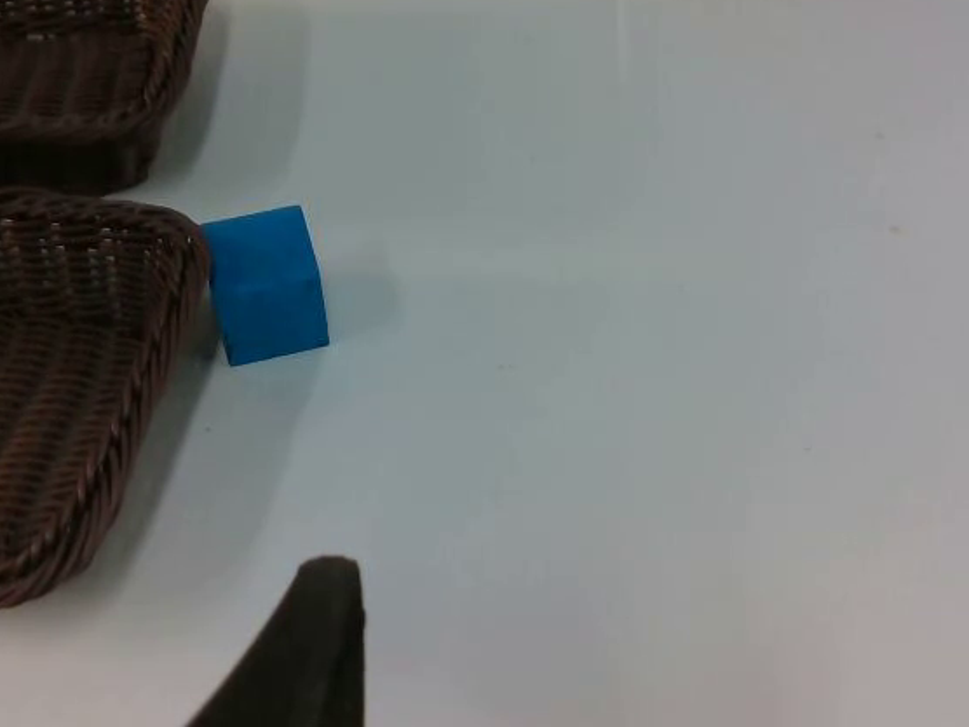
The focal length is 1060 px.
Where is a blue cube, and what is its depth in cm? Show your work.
Pixel: (267, 286)
Opposite edges: (252, 215), (280, 357)
Size in the image = √((280 - 252)² + (357 - 215)²) = 145 px
Physical size ≈ 6.8 cm
Distance from the camera = focal length · physical size / size in the image = 1060 · 6.8 / 145 = 49.7 cm
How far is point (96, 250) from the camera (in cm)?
48.5
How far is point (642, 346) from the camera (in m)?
0.500
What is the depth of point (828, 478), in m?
0.450
